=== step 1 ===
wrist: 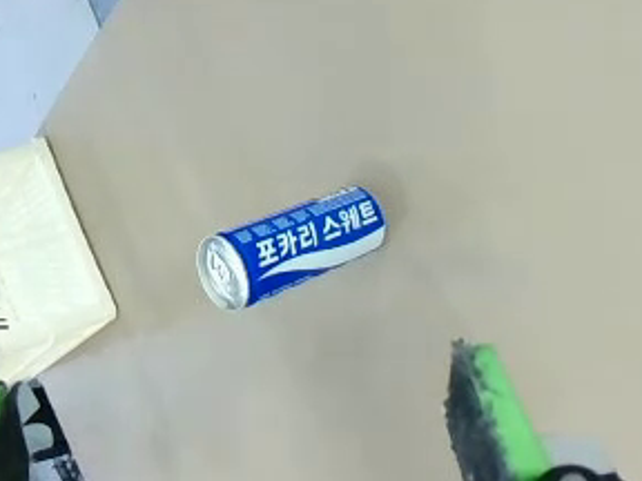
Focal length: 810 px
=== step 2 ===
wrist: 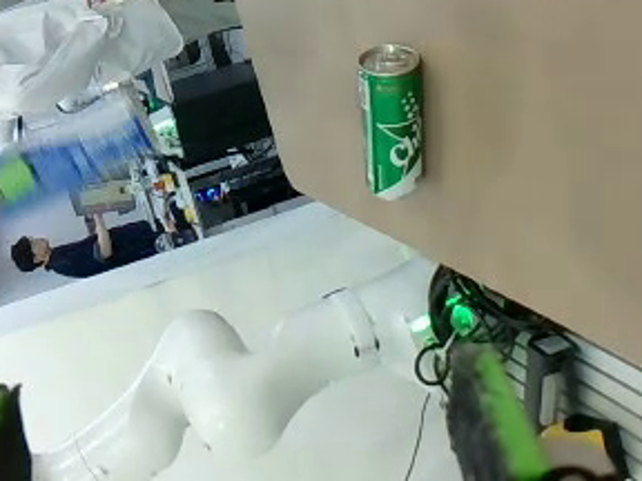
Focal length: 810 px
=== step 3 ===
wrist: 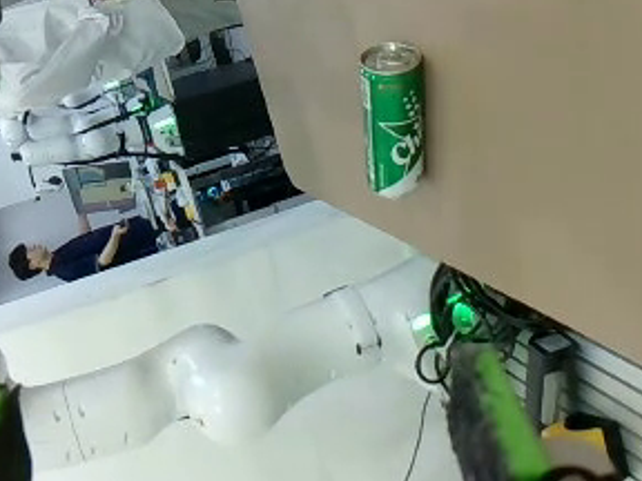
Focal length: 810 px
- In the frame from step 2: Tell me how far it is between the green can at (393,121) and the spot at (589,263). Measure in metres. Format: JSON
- {"value_m": 0.220}
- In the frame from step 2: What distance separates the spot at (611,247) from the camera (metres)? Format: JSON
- {"value_m": 0.501}
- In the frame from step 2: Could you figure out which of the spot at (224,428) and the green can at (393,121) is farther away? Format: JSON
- {"value": "spot at (224,428)"}
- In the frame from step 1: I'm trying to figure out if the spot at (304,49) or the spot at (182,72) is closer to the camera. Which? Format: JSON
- {"value": "spot at (304,49)"}
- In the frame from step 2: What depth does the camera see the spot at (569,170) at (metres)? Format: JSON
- {"value_m": 0.520}
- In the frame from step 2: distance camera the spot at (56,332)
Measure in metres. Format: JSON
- {"value_m": 1.425}
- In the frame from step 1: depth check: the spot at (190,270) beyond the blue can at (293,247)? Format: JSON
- {"value": true}
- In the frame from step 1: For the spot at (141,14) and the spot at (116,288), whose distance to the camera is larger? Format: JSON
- {"value": "spot at (116,288)"}
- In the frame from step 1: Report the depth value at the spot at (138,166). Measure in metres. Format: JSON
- {"value_m": 0.824}
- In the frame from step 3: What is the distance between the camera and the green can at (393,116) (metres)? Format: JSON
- {"value_m": 0.668}
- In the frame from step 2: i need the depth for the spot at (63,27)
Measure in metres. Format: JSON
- {"value_m": 1.882}
